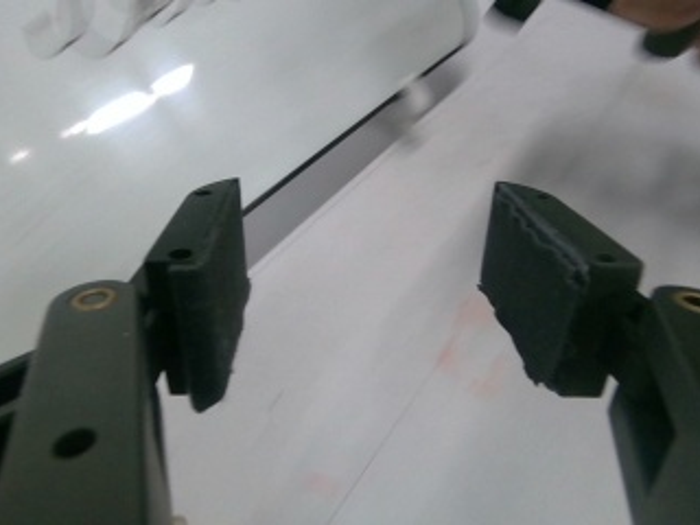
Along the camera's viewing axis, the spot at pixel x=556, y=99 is 37 centimeters out.
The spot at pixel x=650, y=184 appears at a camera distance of 33 centimeters.
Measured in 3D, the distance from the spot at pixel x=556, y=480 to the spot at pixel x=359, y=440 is 8 centimeters.
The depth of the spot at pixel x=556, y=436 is 21 centimeters.
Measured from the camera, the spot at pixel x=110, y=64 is 18 centimeters away.
